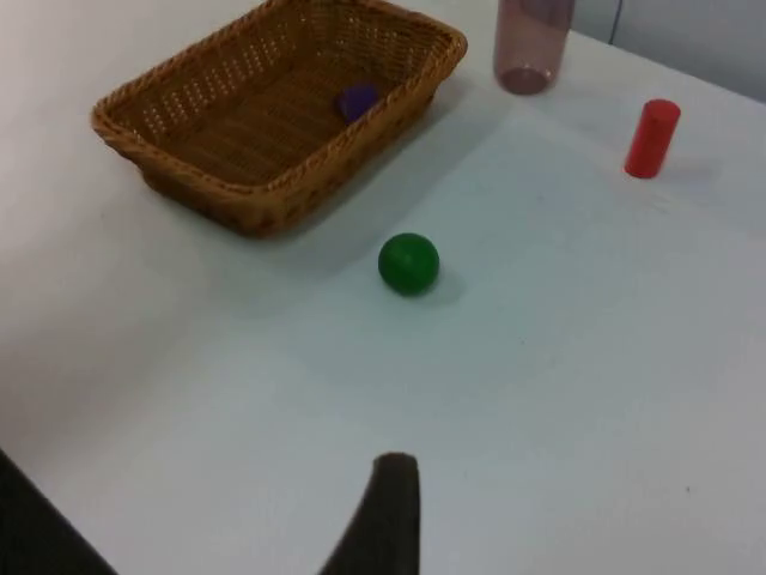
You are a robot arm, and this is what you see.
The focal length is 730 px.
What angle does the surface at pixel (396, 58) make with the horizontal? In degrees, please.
73
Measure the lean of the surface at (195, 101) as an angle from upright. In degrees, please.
16
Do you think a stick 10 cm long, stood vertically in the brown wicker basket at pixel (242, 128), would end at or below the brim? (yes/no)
no
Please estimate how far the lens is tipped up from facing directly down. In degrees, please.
43
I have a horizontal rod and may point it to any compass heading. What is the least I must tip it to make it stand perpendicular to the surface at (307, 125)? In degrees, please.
90
